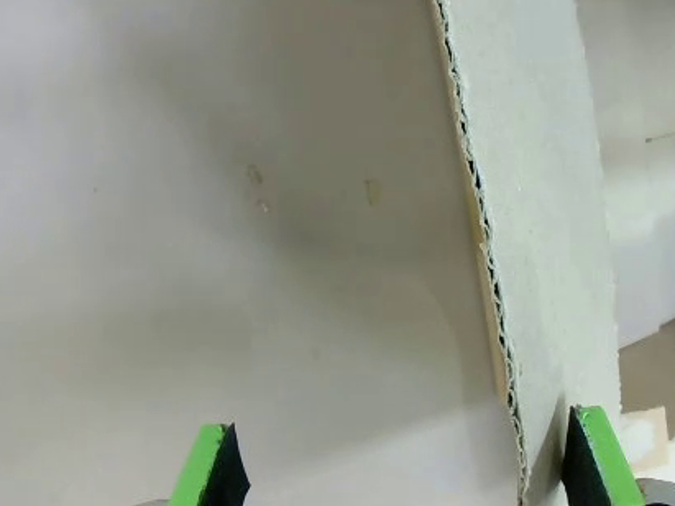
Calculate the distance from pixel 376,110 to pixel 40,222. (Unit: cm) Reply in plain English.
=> Going straight from pixel 376,110 to pixel 40,222 covers 16.6 centimeters.
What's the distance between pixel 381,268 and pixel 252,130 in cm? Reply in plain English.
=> The Euclidean distance from pixel 381,268 to pixel 252,130 measures 9.3 centimeters.
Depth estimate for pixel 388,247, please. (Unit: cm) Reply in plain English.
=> Pixel 388,247 appears at a camera distance of 29.4 centimeters.
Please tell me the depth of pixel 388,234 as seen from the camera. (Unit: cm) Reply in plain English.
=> Along the camera's viewing axis, pixel 388,234 is 29.3 centimeters out.
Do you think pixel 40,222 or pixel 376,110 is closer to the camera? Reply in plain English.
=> Of pixel 376,110 and pixel 40,222, the one nearer the lens is pixel 40,222.
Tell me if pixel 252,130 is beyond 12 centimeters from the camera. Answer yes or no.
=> yes
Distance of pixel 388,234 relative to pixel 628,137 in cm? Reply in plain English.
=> The straight-line distance between pixel 628,137 and pixel 388,234 is 16.3 centimeters.
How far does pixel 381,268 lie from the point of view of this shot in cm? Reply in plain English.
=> In this image, the depth of pixel 381,268 is roughly 29.5 centimeters.
